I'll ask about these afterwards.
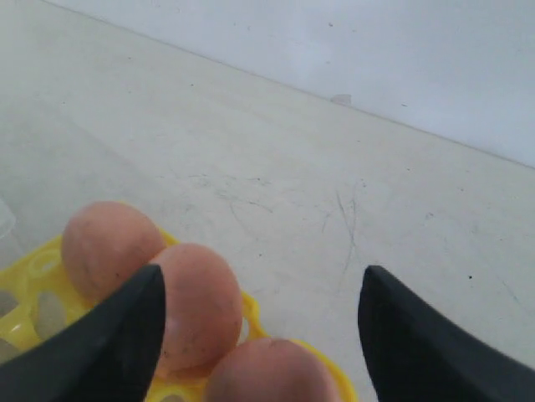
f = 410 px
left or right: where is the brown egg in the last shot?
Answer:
Left.
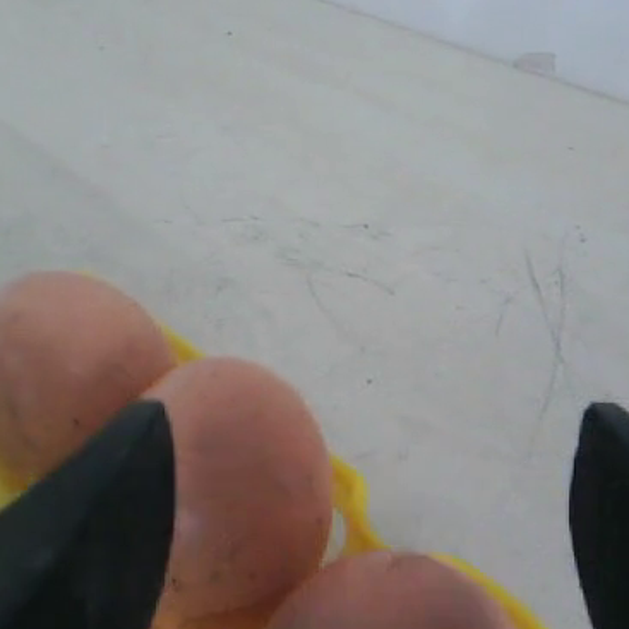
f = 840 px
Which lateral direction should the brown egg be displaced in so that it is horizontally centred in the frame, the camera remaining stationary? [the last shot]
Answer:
Right.
